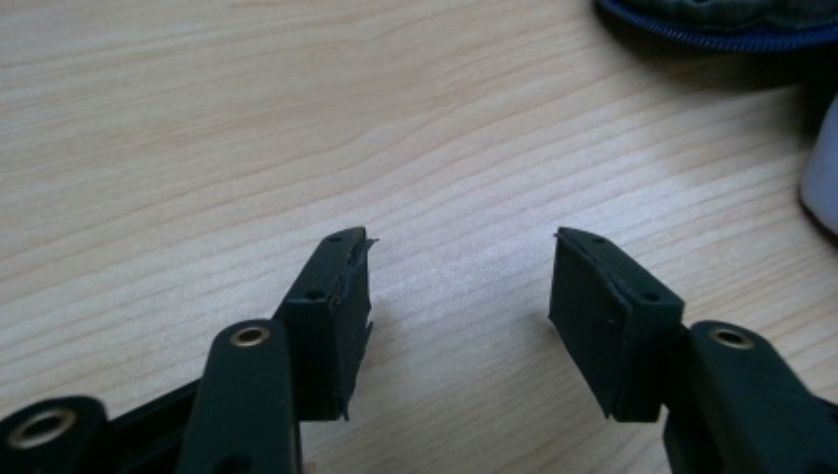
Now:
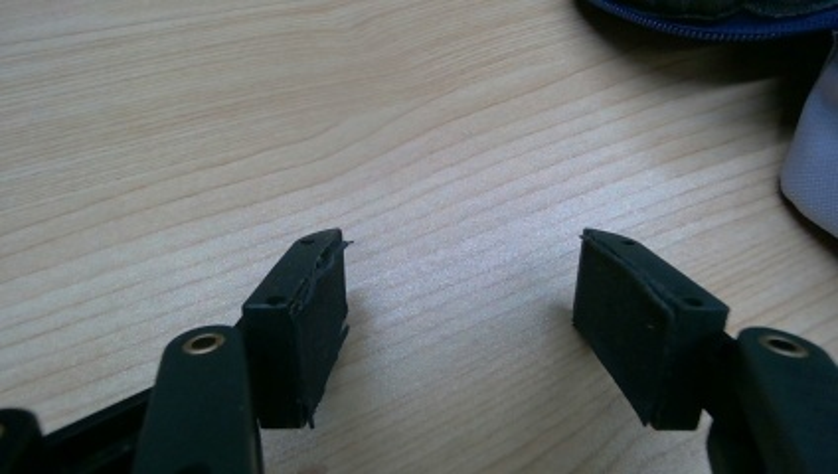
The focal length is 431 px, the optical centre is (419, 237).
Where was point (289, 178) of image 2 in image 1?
[318, 186]
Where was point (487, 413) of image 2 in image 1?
[508, 414]
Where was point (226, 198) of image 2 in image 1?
[259, 205]
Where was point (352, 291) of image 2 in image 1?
[379, 295]
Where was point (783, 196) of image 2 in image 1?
[803, 205]
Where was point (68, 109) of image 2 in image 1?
[111, 120]
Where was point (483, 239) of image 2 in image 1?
[504, 246]
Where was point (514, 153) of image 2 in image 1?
[535, 161]
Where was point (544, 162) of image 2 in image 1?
[564, 171]
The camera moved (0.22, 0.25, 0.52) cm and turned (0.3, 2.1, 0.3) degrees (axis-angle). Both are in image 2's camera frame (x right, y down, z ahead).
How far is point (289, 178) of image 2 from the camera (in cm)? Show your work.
Same point in image 1: (318, 186)
Lens distortion: small
Without the rotation = (318, 186) rotated by (-0.3, -2.1, -0.3) degrees = (301, 188)
Parallax in x = 301 - 289 = 12 px
Pixels from centre = 301 - 419 = -118 px
Depth = (focal length * move right - pixels from centre * move ahead) / parallax = (431 * 0.22 - (-118) * 0.52) / 12 = (94.82 - (-61.36)) / 12 = 156.18 / 12 = 13.0 cm
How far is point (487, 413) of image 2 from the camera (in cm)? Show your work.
Same point in image 1: (508, 414)
Lens distortion: small
Without the rotation = (508, 414) rotated by (-0.3, -2.1, -0.3) degrees = (493, 415)
Parallax in x = 493 - 487 = 6 px, too small to triangulate
Depth ≈ 9.7 cm
